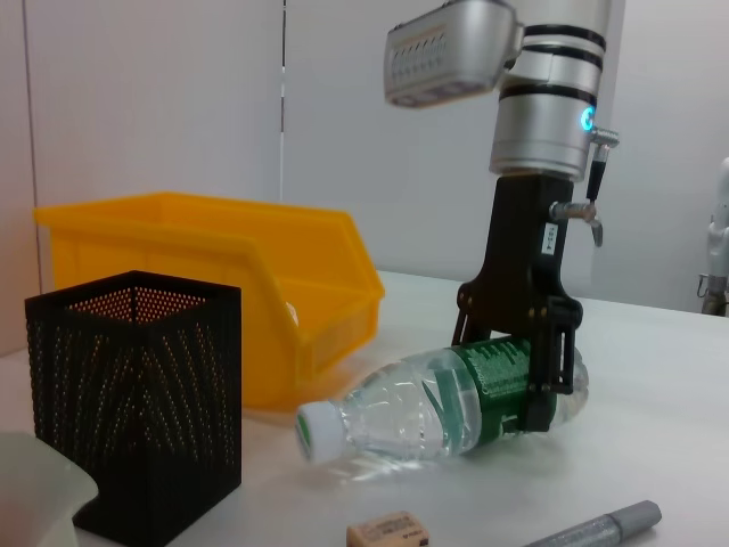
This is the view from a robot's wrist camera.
Comparing how far the eraser located at column 387, row 530 and the trash can located at column 229, row 262 are from the camera, the nearer is the eraser.
The range from the camera to the pen holder located at column 138, row 399 is 30.3 cm.
For point column 280, row 188 versus the bottle located at column 399, row 416, the deeper object is point column 280, row 188.
The distance from the pen holder located at column 138, row 399 to the eraser located at column 387, row 530 is 12.9 cm.
The estimated distance from point column 25, row 43 to the grey pen-shaped stick located at column 598, row 530 is 51.1 cm.
The camera sees point column 707, row 82 at a depth of 226.7 cm.
From the camera's viewpoint, the farther of point column 529, row 206 and the grey pen-shaped stick located at column 598, row 530 is point column 529, row 206.
